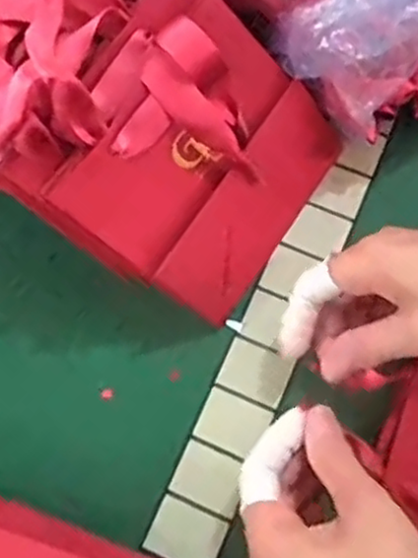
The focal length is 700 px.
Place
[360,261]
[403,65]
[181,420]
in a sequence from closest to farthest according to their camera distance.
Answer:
[360,261] → [403,65] → [181,420]

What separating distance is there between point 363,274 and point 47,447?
212mm

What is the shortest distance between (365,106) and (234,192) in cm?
9.2

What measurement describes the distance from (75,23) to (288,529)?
270 mm

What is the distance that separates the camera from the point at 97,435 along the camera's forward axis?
43.3 centimetres

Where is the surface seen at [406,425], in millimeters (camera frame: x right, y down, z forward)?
(106, 77, 380)

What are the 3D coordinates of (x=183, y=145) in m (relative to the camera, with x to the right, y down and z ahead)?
(-0.014, -0.073, 0.381)

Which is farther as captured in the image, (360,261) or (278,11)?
(278,11)

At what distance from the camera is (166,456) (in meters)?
0.425

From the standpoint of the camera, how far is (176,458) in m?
0.424

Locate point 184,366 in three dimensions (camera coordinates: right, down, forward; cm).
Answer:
(-1.3, 5.0, 43.1)

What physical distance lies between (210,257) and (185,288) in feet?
0.072

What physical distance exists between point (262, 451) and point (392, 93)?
213 mm

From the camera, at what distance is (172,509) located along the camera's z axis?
419 mm

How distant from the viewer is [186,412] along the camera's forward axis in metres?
0.427

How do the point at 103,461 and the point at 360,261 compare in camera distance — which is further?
the point at 103,461

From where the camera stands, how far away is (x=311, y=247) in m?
0.438

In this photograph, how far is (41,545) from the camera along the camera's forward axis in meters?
0.377

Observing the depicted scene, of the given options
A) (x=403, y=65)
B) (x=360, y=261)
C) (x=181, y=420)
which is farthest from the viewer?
(x=181, y=420)

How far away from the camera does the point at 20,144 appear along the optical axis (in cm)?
34.2

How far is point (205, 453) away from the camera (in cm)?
42.3

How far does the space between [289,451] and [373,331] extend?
74mm

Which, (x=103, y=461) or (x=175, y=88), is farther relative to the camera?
(x=103, y=461)
